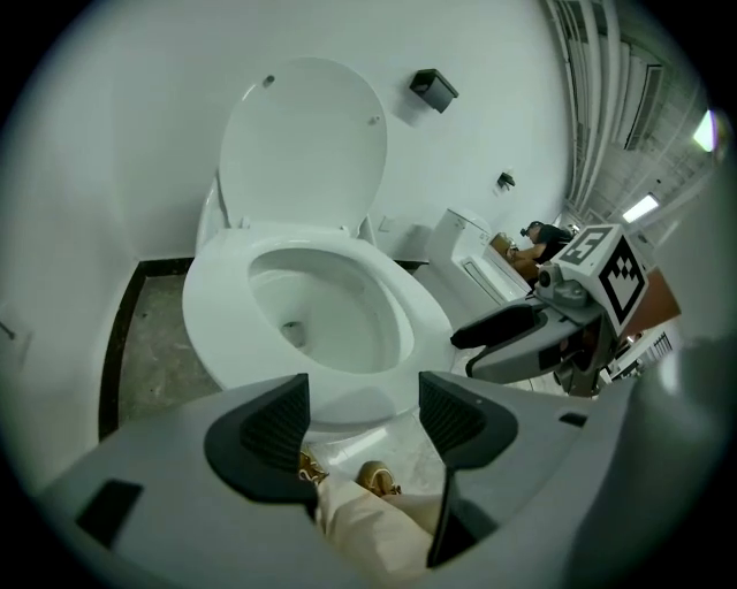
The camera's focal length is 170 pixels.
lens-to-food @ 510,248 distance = No food in view
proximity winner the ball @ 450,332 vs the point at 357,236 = Not in frame
